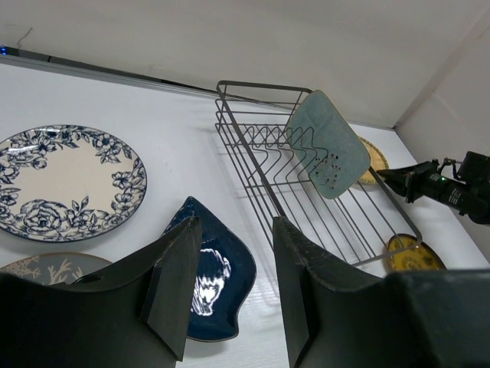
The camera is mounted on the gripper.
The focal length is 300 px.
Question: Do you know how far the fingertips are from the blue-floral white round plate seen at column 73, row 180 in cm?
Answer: 39.5 cm

